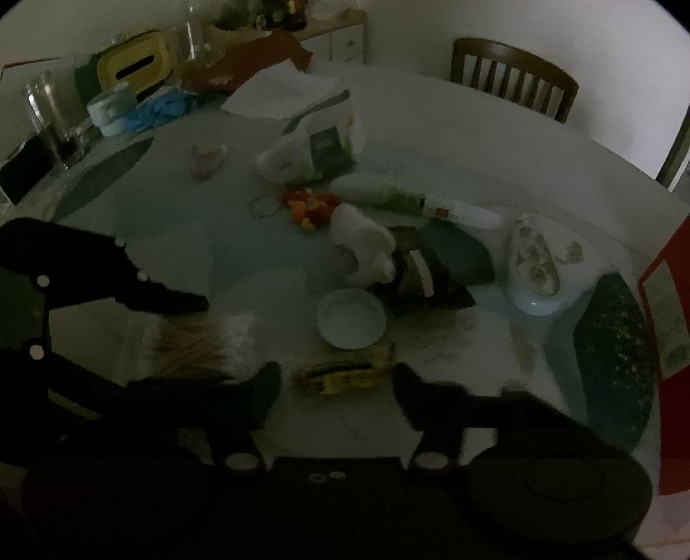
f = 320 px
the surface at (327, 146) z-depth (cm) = 26.2
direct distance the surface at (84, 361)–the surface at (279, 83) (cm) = 42.6
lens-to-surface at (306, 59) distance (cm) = 46.6
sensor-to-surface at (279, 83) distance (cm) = 38.9
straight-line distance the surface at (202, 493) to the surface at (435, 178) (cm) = 30.1
